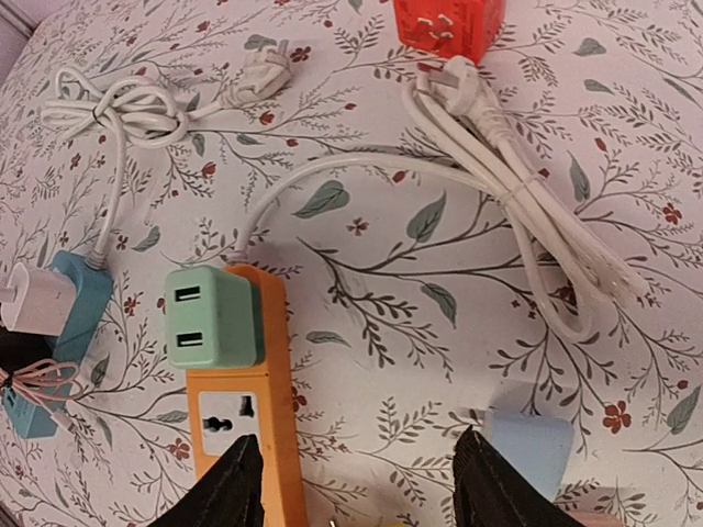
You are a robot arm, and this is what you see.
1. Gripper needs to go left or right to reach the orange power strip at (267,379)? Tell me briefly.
Left, that's it.
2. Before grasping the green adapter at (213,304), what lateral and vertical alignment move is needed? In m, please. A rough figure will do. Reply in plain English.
Needs 0.05 m left and 0.02 m up to point at the green adapter at (213,304).
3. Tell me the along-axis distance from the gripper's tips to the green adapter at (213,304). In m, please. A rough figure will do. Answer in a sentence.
That'd be 0.05 m.
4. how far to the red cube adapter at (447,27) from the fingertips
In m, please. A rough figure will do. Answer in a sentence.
Distance is 0.23 m.
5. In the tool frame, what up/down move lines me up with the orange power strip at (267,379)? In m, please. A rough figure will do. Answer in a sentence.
The TCP, moving up or down in gripper coordinates to center on the orange power strip at (267,379), needs to go 0.04 m down.
